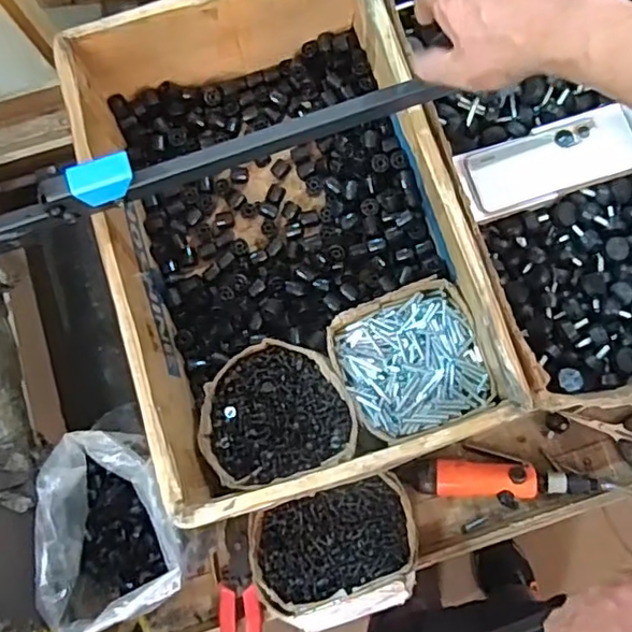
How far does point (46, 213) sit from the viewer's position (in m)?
0.584

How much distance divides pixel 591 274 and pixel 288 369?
0.358m

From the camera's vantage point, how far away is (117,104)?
78.5 centimetres

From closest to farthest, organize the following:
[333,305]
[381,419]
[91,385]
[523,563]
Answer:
[381,419] → [333,305] → [91,385] → [523,563]

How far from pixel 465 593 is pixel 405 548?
710mm

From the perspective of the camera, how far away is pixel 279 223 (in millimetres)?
794

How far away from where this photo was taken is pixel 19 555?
24.21 inches

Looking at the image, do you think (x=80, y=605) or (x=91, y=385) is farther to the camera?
(x=91, y=385)

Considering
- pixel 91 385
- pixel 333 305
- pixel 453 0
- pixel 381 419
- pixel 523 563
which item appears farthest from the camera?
pixel 523 563

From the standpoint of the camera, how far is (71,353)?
2.789 feet

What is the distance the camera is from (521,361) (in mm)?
611

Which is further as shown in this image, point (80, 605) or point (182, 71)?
point (182, 71)

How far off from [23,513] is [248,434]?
0.222 meters

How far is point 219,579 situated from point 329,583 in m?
0.153

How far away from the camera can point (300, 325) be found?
74.1 cm

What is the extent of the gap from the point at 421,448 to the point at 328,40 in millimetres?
514

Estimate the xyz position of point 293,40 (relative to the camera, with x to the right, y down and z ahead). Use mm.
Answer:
(-27, -348, 796)

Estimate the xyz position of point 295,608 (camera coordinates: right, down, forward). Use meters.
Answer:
(-0.020, 0.294, 0.660)

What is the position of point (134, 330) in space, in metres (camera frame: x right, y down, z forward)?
(-0.170, 0.013, 0.618)

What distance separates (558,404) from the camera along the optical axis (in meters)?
0.611

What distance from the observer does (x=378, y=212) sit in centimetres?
75.8

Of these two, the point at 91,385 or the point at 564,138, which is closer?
the point at 564,138

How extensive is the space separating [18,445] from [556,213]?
0.620 m
